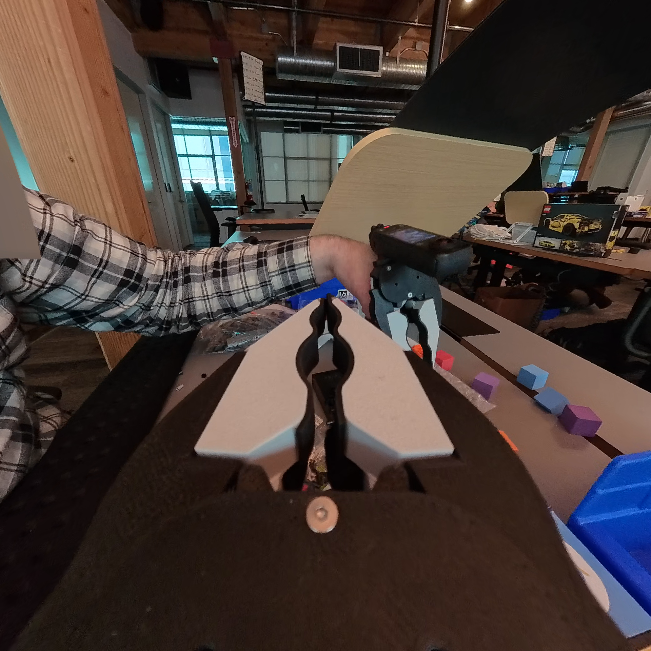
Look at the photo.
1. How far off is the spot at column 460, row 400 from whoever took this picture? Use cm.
7.7 cm
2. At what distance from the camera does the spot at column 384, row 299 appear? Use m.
0.315 m
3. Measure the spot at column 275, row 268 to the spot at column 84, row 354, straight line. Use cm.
222.4 cm
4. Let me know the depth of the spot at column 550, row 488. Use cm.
26.5 cm
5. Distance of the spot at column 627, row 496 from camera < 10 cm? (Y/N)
N
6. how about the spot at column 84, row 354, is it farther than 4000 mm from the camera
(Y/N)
N
